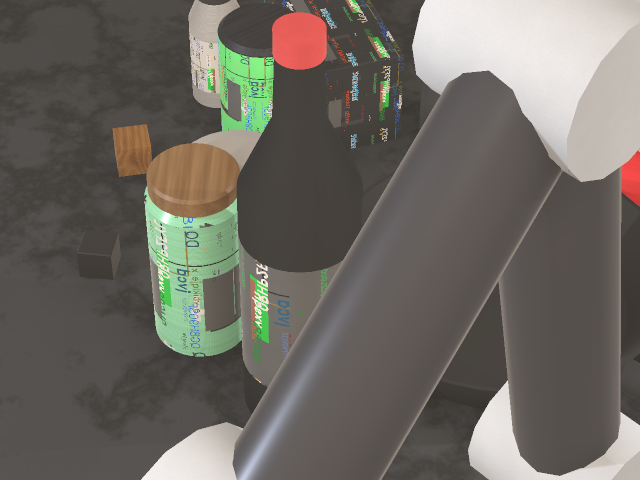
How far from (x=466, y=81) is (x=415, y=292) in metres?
0.083

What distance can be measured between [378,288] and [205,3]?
0.696 m

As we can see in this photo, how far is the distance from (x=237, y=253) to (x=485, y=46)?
0.481 m

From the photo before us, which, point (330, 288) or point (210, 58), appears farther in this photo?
point (210, 58)

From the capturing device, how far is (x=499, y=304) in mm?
1152

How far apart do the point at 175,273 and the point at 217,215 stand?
0.180 feet

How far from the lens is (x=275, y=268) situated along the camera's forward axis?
968 mm

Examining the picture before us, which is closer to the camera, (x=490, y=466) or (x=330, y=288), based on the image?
(x=330, y=288)

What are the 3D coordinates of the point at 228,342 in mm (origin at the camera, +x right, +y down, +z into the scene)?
(-63, 70, 1111)

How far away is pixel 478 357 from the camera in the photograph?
111.5 cm

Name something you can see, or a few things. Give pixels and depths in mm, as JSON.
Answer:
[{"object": "jar", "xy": [194, 248], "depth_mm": 1041}]

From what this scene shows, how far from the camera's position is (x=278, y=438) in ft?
1.973

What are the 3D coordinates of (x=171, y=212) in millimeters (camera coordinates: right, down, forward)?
(-94, -17, 1027)

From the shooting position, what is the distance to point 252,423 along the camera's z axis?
616 mm

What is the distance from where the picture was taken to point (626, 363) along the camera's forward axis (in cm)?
105.7

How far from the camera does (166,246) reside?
3.434 ft

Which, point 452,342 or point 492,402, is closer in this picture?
point 452,342

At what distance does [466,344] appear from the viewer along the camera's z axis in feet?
3.687
